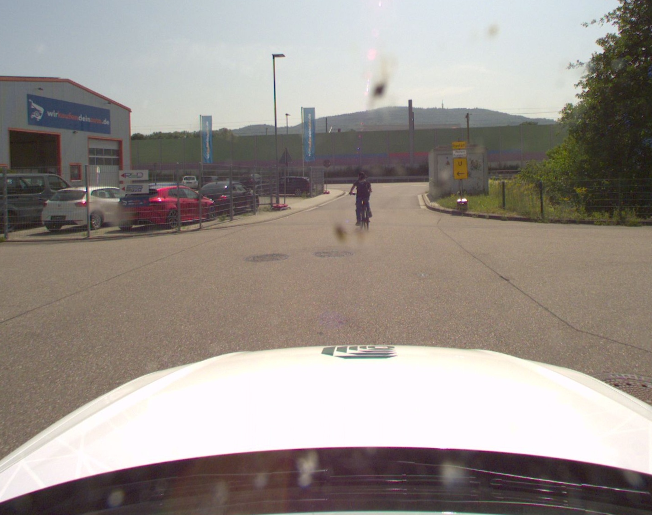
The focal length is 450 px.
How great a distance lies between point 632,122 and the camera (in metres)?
16.2

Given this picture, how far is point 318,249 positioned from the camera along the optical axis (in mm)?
9296

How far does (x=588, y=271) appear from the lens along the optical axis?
6822 millimetres

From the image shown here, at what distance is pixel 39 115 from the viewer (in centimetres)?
3085

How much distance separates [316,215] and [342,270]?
1087cm

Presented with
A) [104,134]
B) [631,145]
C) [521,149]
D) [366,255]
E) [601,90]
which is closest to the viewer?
[366,255]

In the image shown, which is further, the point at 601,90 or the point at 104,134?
the point at 104,134

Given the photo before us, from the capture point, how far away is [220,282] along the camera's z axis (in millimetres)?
6705

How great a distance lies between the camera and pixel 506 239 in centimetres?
1018

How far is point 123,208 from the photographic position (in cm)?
1423

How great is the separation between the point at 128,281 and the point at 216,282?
1.38 meters

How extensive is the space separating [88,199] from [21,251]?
4353 millimetres

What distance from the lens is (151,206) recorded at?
46.8 feet

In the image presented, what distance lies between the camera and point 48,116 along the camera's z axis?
104 feet

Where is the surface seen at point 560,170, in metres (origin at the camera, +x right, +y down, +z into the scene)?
(10.92, -3.92, 19.74)

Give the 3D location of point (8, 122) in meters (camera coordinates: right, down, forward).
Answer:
(-20.19, -8.59, 28.77)

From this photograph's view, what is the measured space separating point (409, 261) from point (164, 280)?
394 cm

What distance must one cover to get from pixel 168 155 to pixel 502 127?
47339 mm

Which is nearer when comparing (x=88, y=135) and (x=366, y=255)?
(x=366, y=255)

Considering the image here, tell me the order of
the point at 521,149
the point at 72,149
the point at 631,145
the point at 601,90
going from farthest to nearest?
the point at 521,149 > the point at 72,149 > the point at 631,145 > the point at 601,90

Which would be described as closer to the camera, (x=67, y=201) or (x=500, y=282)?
(x=500, y=282)

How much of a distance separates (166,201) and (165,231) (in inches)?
42.8

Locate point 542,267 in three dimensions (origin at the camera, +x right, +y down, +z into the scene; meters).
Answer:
(3.49, 0.16, 7.10)
